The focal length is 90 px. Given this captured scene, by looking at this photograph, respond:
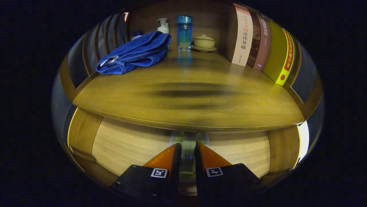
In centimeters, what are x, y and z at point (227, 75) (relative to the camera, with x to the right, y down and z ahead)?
(7.2, -6.4, 14.6)

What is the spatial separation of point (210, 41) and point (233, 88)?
0.785ft

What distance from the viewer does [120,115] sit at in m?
0.087

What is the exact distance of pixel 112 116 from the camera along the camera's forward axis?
8.9 cm

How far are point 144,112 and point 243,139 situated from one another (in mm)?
219

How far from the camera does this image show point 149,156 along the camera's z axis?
16.3 cm

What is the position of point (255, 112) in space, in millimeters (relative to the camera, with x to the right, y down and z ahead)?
(83, 7, 90)

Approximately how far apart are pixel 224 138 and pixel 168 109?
0.161 meters

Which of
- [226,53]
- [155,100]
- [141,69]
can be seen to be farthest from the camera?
[226,53]

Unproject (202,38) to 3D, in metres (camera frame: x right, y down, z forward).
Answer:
(0.052, -0.253, 0.217)

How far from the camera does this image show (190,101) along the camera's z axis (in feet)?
0.332

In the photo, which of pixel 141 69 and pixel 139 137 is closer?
pixel 141 69

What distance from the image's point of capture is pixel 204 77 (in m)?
0.136

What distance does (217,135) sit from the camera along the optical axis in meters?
0.194

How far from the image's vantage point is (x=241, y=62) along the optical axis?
188 mm

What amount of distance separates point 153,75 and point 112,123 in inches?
8.27

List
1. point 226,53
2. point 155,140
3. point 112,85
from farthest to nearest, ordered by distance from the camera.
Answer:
point 226,53, point 155,140, point 112,85

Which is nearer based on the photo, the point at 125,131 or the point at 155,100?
the point at 155,100

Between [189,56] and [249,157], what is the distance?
1.092 ft

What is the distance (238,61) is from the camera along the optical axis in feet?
0.622

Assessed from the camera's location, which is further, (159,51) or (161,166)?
(159,51)

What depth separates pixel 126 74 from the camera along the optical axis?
0.503 ft

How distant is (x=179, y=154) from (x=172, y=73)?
136 millimetres
